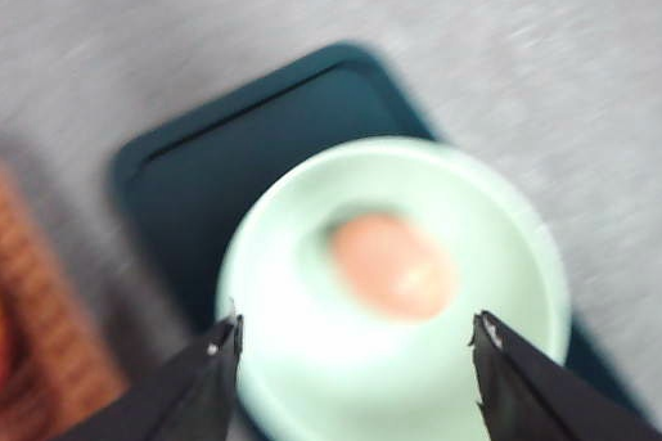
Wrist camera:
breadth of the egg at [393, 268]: 0.04 metres
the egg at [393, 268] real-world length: 0.07 metres
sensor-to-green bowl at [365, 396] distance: 0.26 metres
